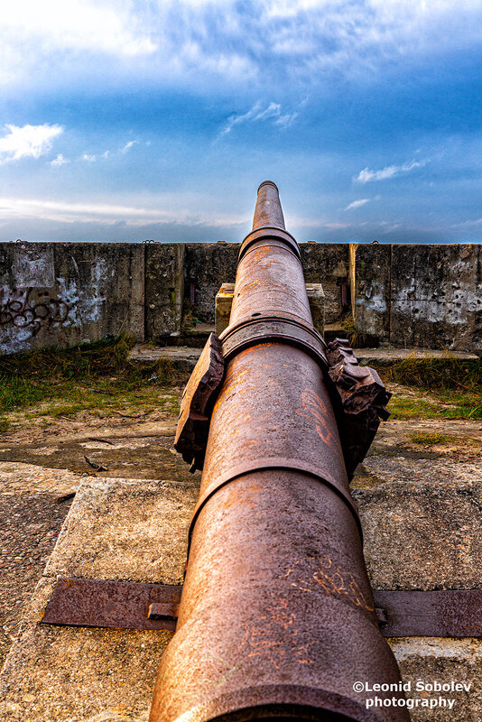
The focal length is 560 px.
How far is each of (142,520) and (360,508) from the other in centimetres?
111

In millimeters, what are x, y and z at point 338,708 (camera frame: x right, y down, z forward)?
(163, 584, 934)

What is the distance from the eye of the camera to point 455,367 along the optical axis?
7270mm

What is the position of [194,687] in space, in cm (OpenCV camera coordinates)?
(-8, 60, 101)

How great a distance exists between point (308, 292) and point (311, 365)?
2501 millimetres

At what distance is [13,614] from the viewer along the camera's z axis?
2260mm

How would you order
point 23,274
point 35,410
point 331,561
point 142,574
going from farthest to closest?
point 23,274 → point 35,410 → point 142,574 → point 331,561

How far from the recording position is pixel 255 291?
284 centimetres

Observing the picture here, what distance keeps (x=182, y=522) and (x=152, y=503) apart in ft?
0.83

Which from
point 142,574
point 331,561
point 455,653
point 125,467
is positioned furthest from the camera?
point 125,467

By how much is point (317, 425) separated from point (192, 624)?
0.82 m

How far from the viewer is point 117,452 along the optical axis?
4.49 m

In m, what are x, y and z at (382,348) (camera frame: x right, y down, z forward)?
(2.02, -0.17, 7.96)

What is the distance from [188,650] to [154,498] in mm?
1891

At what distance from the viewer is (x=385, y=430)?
17.0ft

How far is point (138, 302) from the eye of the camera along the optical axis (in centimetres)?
797

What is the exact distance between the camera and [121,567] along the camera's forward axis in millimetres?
2365

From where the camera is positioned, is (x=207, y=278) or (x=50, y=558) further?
(x=207, y=278)

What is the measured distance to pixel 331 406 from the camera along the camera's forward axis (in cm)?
215

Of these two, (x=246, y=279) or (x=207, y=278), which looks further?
(x=207, y=278)

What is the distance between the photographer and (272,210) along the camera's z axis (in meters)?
4.41

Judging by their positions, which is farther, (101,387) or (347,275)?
(347,275)

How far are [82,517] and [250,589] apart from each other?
1.76 metres
